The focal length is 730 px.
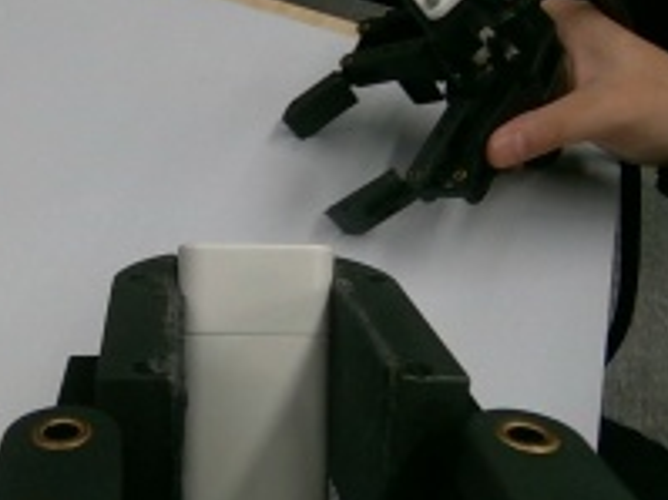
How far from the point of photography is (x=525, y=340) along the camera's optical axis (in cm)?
36.9

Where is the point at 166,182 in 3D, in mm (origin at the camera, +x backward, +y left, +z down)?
(-388, 91, -37)

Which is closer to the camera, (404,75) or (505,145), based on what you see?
(505,145)

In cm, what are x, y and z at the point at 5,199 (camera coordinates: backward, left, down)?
(-35.6, 17.0, -2.7)

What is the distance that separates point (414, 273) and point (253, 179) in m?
0.100

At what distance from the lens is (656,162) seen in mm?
398

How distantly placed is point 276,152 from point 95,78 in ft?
0.405

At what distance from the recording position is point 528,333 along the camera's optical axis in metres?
0.372

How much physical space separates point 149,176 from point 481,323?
0.186 meters

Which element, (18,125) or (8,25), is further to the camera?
(8,25)

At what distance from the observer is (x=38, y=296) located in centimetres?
32.3

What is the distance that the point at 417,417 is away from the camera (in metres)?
0.077

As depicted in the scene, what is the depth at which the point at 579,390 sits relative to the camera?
35.7 centimetres

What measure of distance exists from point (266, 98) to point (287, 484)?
379 millimetres

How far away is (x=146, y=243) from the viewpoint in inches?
14.10

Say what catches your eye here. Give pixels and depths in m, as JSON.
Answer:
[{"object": "white stick", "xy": [253, 434], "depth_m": 0.093}]

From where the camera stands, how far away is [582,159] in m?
0.469

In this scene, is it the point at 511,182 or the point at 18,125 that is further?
the point at 511,182
